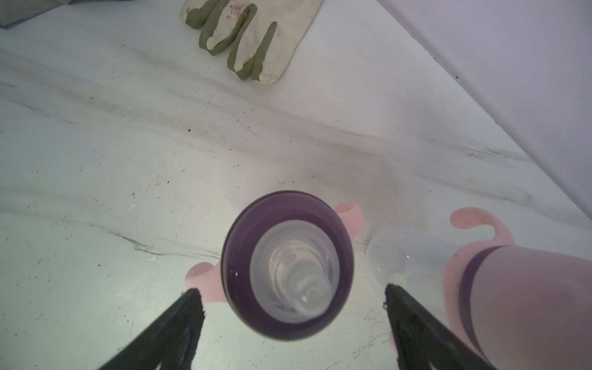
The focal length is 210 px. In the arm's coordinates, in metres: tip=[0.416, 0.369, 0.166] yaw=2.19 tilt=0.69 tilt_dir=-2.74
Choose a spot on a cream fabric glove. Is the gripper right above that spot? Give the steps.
Cream fabric glove: at (266, 26)
Going straight down, the gripper lands at: (293, 299)
Offset right in the image ~ -0.016 m
Offset up in the image ~ 0.267 m
Image right, in the arm's axes = (cos(yaw), sin(yaw)) = (cos(2.19), sin(2.19)) = (-0.580, 0.814)
Image up, in the arm's axes = (-sin(yaw), cos(yaw)) = (-0.814, -0.580)
Move = offset right * image right + offset up * image up = -0.016 * (-0.580, 0.814) + 0.267 * (-0.814, -0.580) = (-0.208, -0.168) m
New position = tip + move = (0.416, 0.369) + (-0.208, -0.168) = (0.208, 0.201) m
Distance to move = sqrt((-0.208)**2 + (-0.168)**2) = 0.267 m
Lined up (within 0.02 m)? 0.267 >= 0.02, so no
